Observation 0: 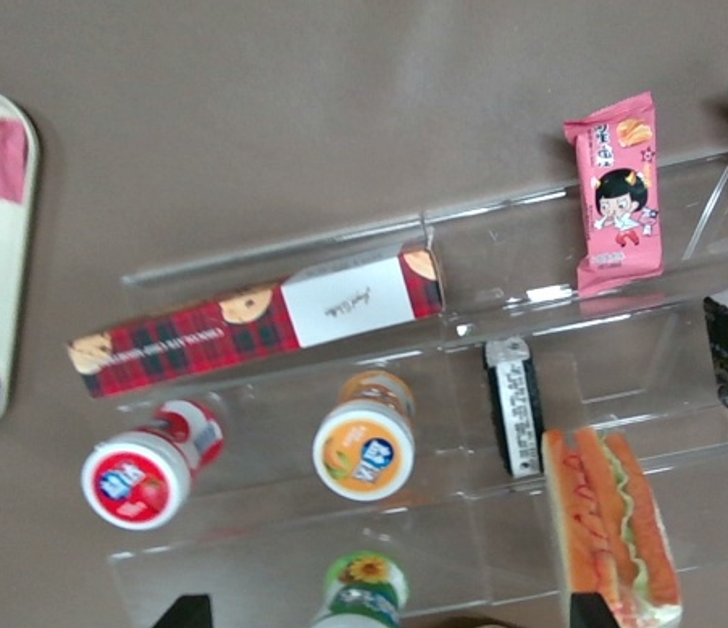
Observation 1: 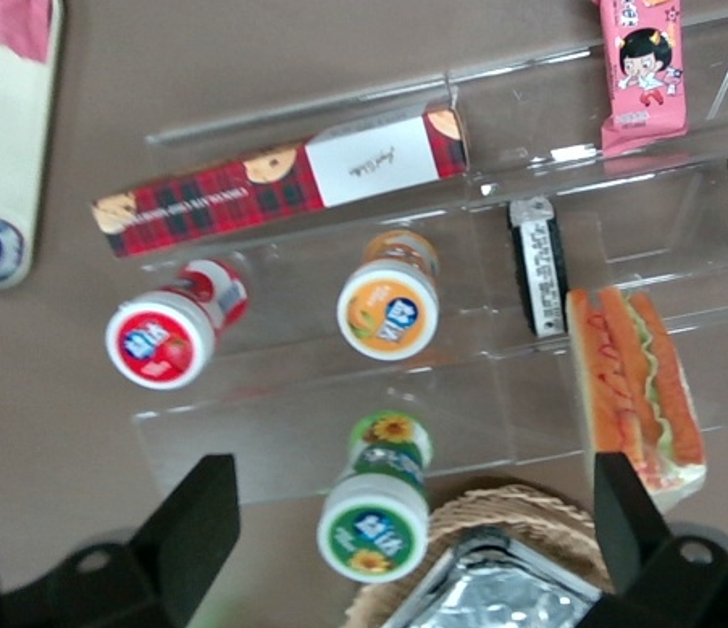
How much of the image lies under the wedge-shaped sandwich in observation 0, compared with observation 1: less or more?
Less.
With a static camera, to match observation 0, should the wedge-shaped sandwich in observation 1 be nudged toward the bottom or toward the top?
Toward the bottom.
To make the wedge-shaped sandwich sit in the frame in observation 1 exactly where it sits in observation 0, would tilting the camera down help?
No.
